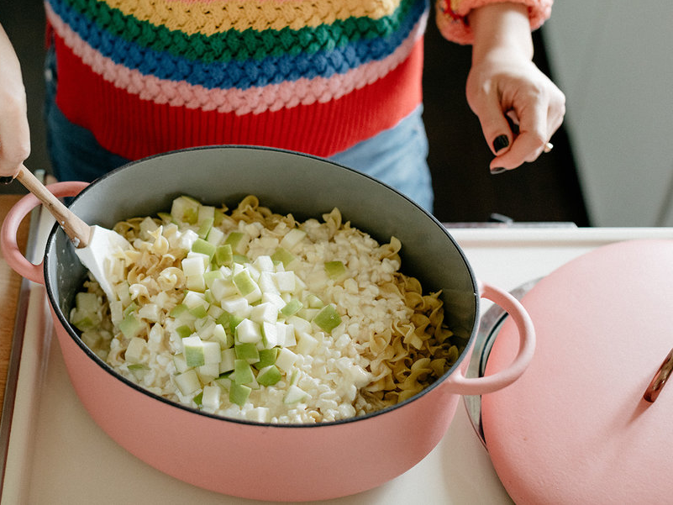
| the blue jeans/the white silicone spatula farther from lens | blue jeans |
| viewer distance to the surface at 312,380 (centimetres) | 80.6 |
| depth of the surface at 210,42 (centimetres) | 91.2 |
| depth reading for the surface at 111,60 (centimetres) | 93.9 |
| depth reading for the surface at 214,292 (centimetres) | 82.7 |
